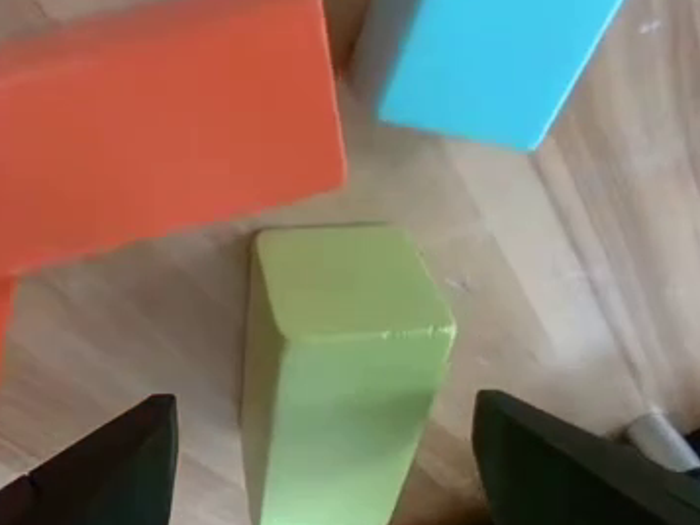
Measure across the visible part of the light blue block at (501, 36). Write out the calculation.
Real size ~ 3.2 cm
Opposite edges: (370, 11), (591, 53)
Size in the image = sqrt((591 - 370)**2 + (53 - 11)**2) = 225 px
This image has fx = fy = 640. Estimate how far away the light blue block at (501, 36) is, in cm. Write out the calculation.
Distance from the camera = focal length * real size / size in the image = 640 * 3.2 / 225 = 9.1 cm
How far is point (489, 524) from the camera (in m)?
0.209
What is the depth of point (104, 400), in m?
0.142
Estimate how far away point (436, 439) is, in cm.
17.3
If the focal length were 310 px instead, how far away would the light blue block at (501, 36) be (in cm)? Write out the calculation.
Distance from the camera = focal length * real size / size in the image = 310 * 3.2 / 225 = 4.4 cm
